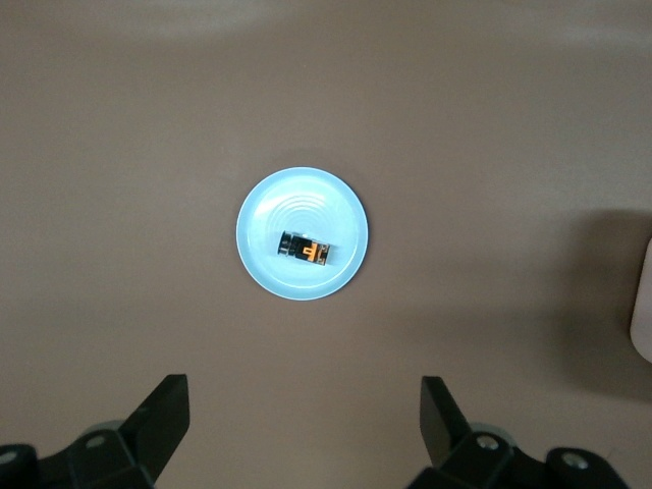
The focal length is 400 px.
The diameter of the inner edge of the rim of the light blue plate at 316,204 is 0.172 meters.
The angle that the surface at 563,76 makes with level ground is 0°.
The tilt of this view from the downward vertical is 6°.
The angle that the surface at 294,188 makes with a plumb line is 83°.
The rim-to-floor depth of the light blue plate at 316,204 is 0.012 meters.
